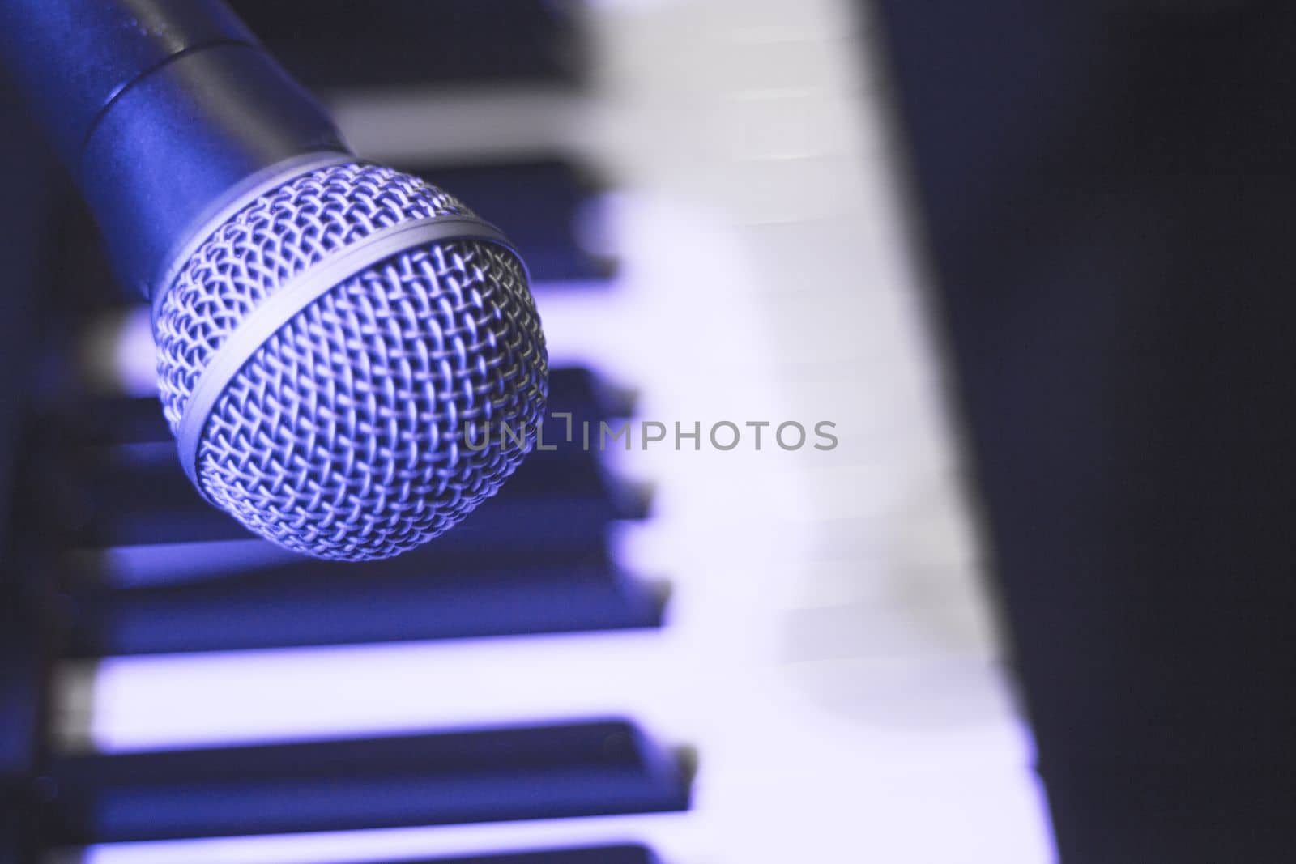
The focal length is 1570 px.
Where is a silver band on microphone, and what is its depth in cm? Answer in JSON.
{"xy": [301, 300], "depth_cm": 19.4}
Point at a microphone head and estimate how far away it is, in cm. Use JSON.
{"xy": [349, 360], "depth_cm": 19.6}
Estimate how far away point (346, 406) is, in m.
0.20
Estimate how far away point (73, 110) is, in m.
0.22
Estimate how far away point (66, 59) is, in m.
0.22
